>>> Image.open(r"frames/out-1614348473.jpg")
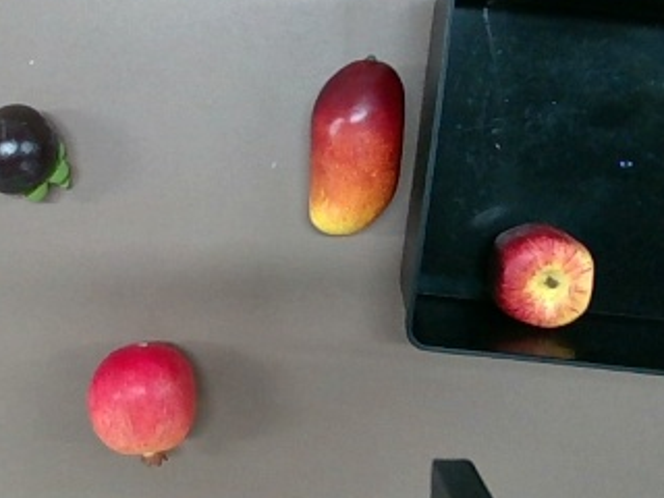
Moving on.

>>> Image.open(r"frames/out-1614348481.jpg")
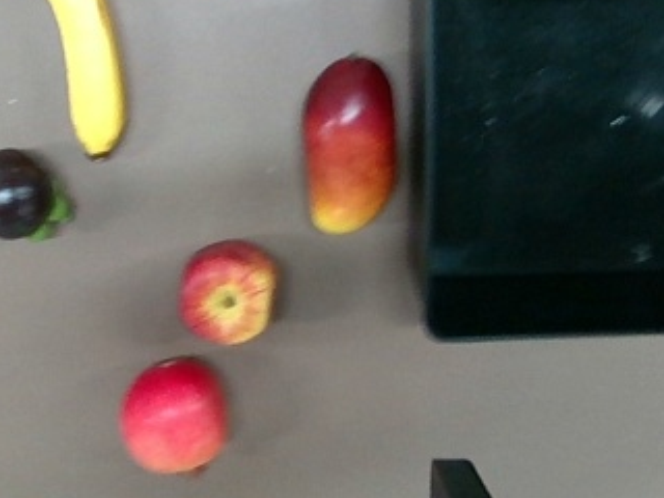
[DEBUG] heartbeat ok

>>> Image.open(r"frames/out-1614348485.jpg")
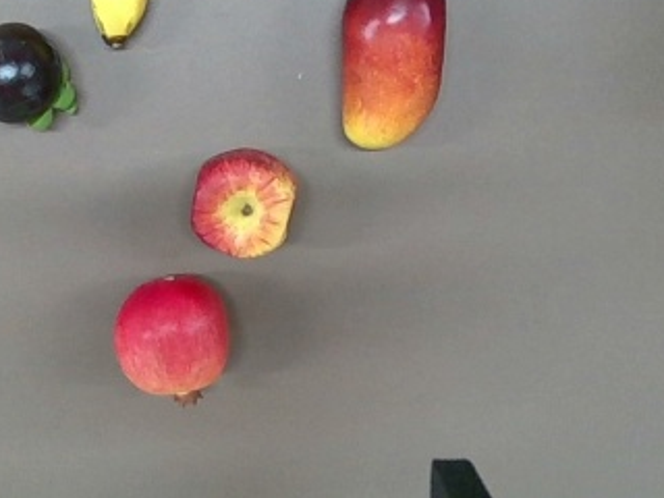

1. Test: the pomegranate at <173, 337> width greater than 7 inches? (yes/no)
No.
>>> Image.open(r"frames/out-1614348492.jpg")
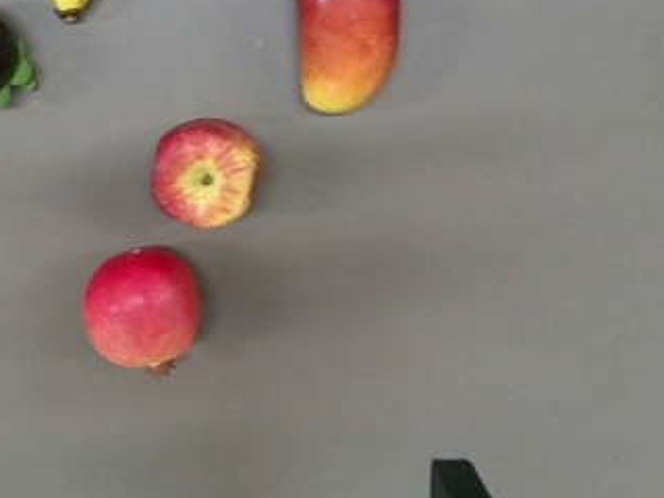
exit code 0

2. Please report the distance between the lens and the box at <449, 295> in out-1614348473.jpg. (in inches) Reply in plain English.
The range from the camera to the box at <449, 295> in out-1614348473.jpg is 23.4 inches.
